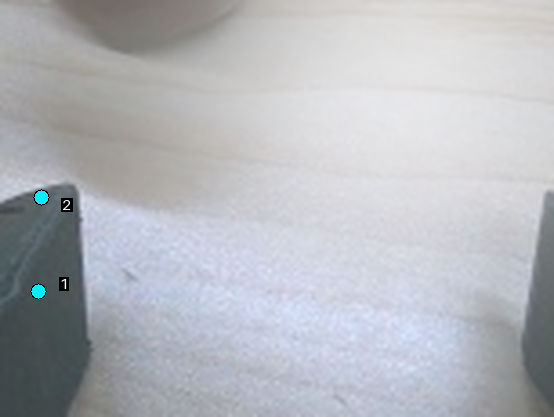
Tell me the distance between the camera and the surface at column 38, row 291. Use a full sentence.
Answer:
The surface at column 38, row 291 sits 74 millimeters from the camera.
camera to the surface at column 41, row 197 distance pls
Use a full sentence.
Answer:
The camera is separated from the surface at column 41, row 197 by 85 millimeters.
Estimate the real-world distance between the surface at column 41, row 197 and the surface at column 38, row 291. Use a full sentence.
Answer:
In the real scene, the surface at column 41, row 197 and the surface at column 38, row 291 are separated by 15 millimeters, point to point.
